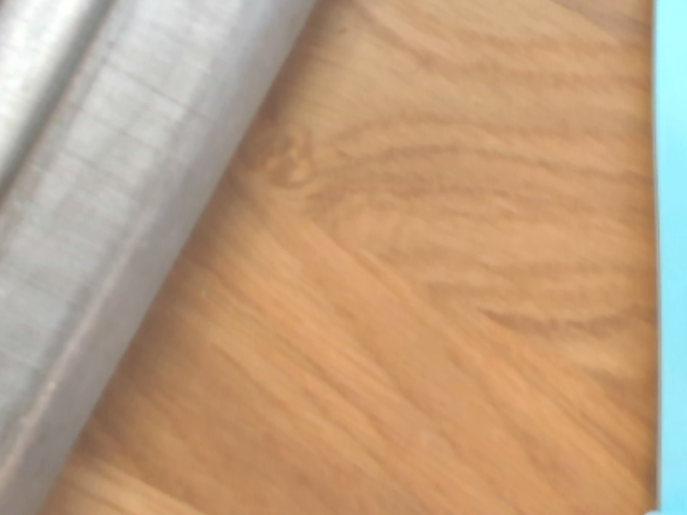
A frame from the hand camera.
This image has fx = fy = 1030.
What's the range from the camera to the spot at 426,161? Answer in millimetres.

The depth is 163 mm.

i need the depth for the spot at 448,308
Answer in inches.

About 6.4 in from the camera.

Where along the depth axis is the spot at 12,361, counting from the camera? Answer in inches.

Maybe 5.9 in.

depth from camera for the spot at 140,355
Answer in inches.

Close to 6.5 in.

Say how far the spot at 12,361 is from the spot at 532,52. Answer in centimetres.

About 9.0 cm, straight-line.

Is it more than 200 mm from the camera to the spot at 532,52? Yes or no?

No.

